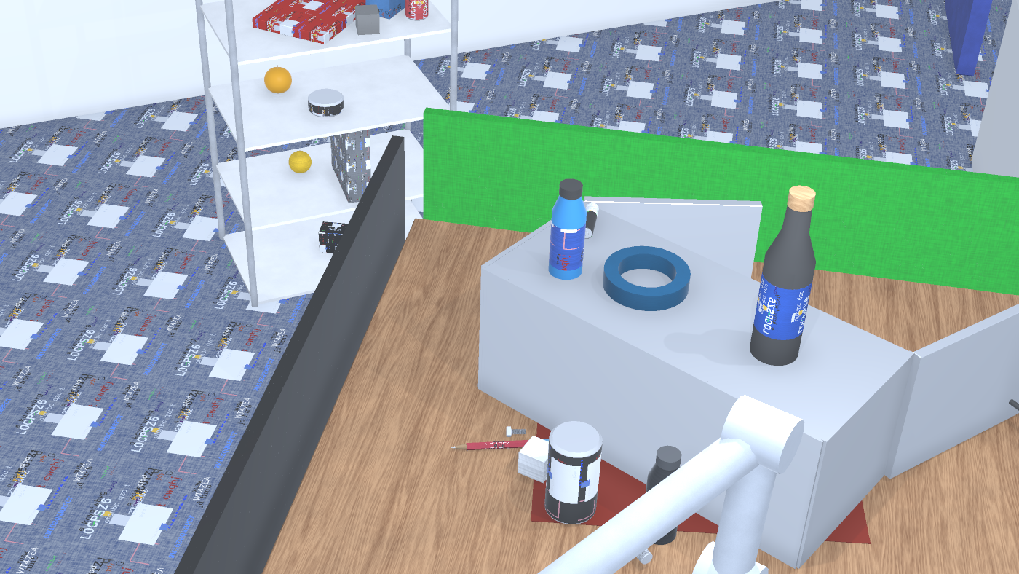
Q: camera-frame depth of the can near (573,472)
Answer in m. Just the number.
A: 1.76
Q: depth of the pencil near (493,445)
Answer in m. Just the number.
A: 1.92
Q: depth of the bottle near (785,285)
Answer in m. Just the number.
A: 1.68
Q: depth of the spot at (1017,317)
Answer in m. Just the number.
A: 1.87
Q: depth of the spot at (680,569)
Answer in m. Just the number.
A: 1.76
